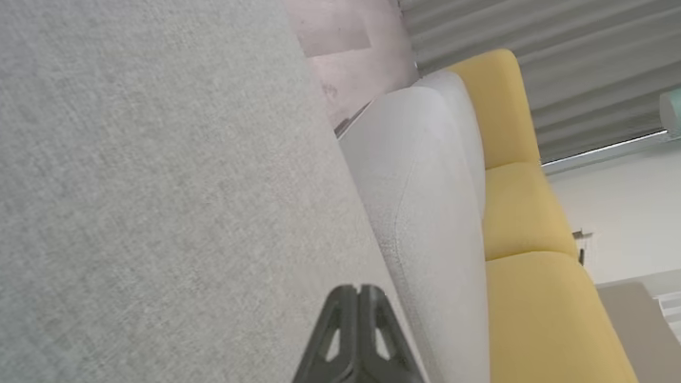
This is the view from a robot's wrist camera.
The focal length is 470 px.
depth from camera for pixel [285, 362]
Pixel [285, 362] sits about 20.9 centimetres away.
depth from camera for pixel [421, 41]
Pixel [421, 41] sits about 350.1 centimetres away.
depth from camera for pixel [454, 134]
Pixel [454, 134] sits about 133.7 centimetres away.
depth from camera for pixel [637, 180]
Pixel [637, 180] sits about 262.9 centimetres away.
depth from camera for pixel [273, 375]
Pixel [273, 375] sits about 19.8 centimetres away.
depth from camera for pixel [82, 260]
Pixel [82, 260] sits about 13.7 centimetres away.
